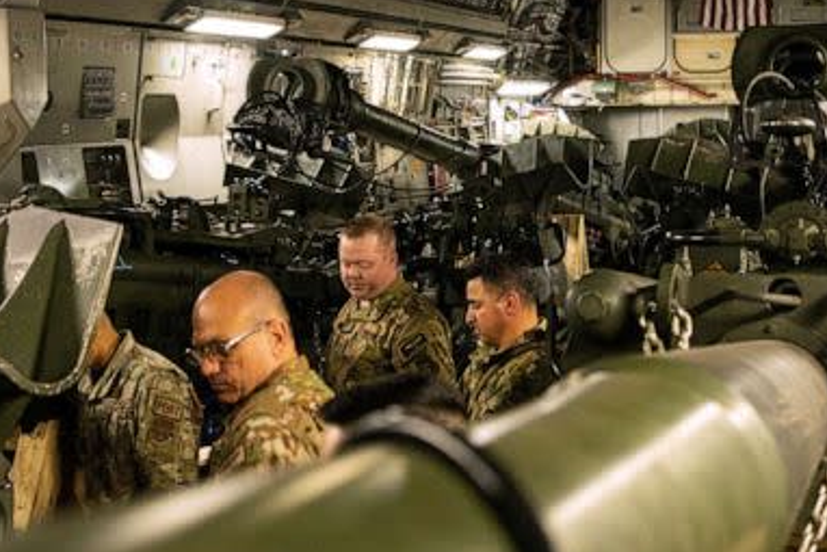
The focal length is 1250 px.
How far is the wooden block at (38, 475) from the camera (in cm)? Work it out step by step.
Edge pixels: (33, 428), (37, 524)
Real span ~ 30.1 cm
Span in pixels = sqrt((37 - 33)**2 + (524 - 428)**2) = 96 px
Distance from the camera = focal length * real span / span in pixels = 1250 * 30.1 / 96 = 391.9 cm
